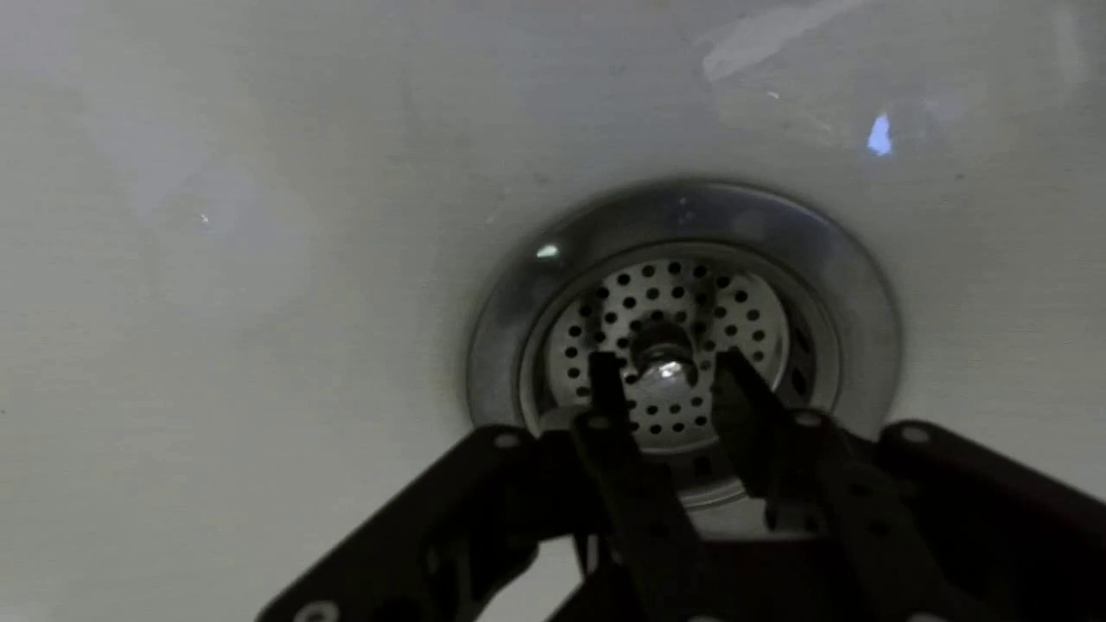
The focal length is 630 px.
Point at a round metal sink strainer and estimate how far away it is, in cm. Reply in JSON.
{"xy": [693, 270], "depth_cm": 15.7}
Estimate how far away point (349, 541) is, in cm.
9.3
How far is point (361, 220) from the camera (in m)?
0.144
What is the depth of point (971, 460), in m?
0.111
